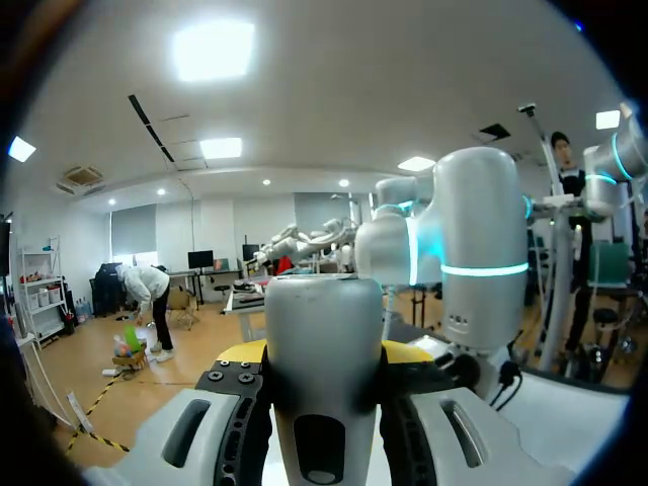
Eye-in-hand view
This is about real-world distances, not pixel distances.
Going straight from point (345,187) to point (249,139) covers 2.88 m.
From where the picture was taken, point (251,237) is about 4.63 m away.
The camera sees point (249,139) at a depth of 2.53 m.
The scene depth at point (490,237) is 0.14 m.
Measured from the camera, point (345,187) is 4.99 m away.
